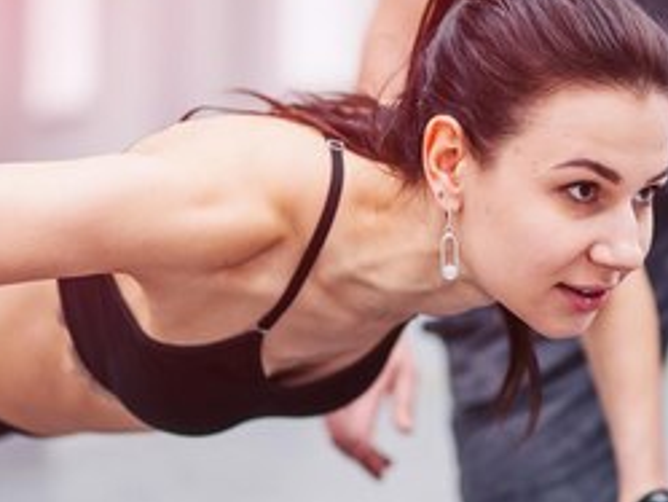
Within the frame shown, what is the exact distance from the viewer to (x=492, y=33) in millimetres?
1289

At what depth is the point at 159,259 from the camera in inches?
51.5

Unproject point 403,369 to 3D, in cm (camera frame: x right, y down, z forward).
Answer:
(6, 11, 179)

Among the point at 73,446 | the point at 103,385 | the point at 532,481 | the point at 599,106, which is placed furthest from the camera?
the point at 73,446

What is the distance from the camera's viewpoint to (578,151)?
48.6 inches

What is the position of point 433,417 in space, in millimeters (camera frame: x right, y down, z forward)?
(281, 472, 5488)

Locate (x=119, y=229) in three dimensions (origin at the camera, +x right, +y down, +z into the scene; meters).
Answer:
(-0.14, -0.01, 1.26)

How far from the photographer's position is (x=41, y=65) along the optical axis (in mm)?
10765

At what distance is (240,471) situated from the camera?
4.07 m

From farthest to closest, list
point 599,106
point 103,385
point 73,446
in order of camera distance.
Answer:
1. point 73,446
2. point 103,385
3. point 599,106

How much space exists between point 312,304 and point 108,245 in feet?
0.74

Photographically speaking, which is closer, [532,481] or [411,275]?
[411,275]

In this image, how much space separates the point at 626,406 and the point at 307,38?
5684 millimetres

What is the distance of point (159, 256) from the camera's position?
51.3 inches

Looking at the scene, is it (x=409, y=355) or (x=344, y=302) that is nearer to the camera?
(x=344, y=302)

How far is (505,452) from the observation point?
1.93 m

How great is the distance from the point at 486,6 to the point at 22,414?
2.01 feet

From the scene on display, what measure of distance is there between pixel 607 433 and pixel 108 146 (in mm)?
6817

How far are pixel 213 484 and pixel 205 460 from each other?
498 millimetres

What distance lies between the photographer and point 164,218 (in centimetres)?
128

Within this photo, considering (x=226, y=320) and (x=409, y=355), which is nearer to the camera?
(x=226, y=320)

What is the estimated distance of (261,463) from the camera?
423 cm

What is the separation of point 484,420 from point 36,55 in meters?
9.10
